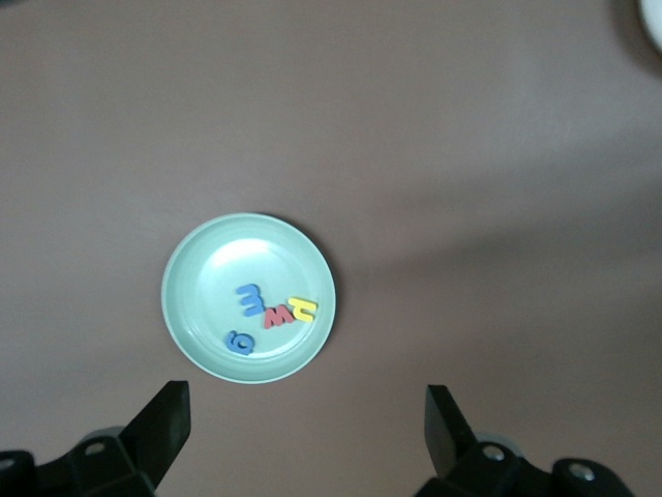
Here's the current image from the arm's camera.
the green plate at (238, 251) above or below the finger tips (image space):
Above.
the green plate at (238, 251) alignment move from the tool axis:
Left: 10.3 centimetres, then up: 3.7 centimetres.
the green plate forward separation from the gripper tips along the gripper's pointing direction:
31.4 centimetres.
